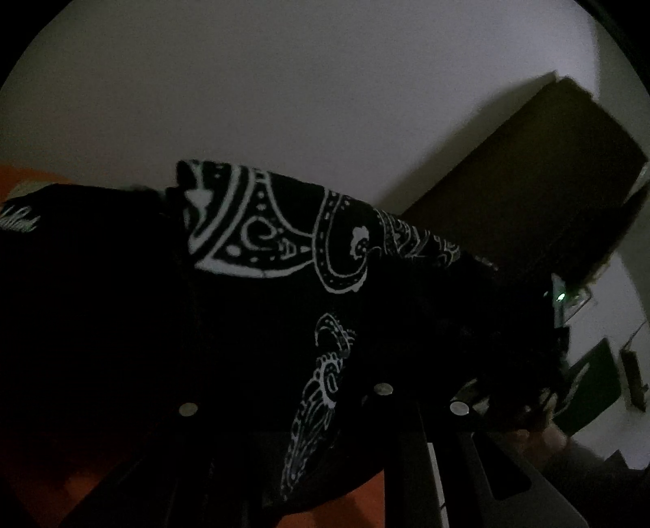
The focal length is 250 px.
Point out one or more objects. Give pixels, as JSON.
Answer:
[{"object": "white script logo", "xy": [20, 219]}, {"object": "brown wardrobe", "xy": [549, 183]}]

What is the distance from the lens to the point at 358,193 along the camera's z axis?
716 mm
